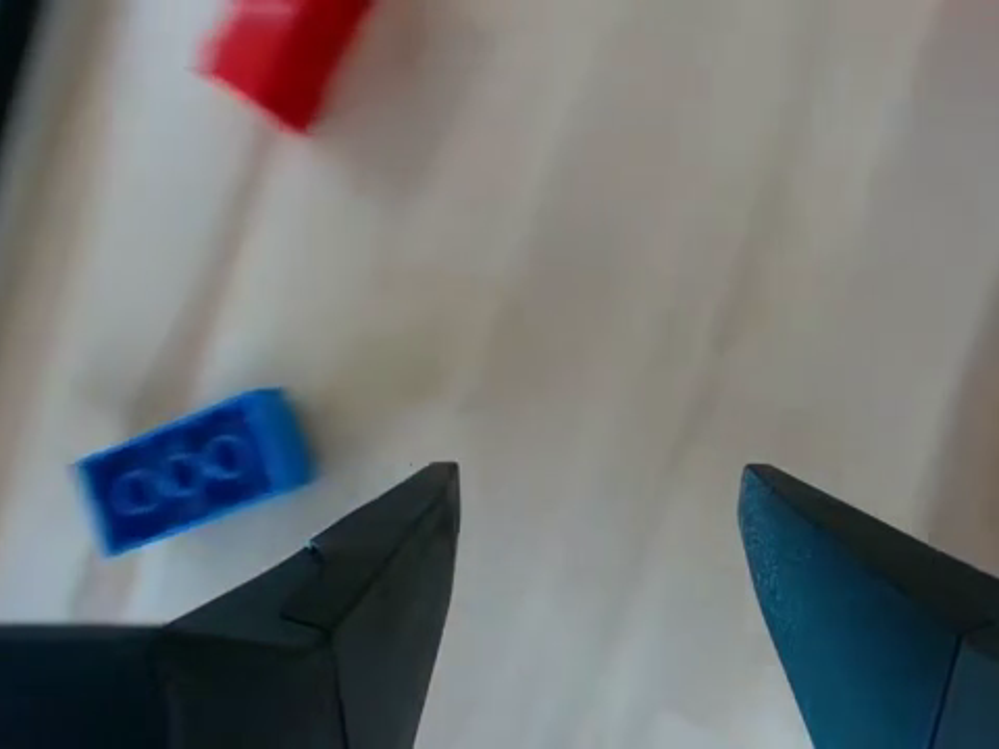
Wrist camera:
**Question:** A puck slides from the blue block seen at <192, 469> horizontally toward the right border of the image. Will it go over the image's central vertical line?
**Answer:** Yes

**Question:** Would a gripper starting at the left edge of the image have less or more risk of hitting the blue block seen at <192, 469> than one at the right edge?
**Answer:** More

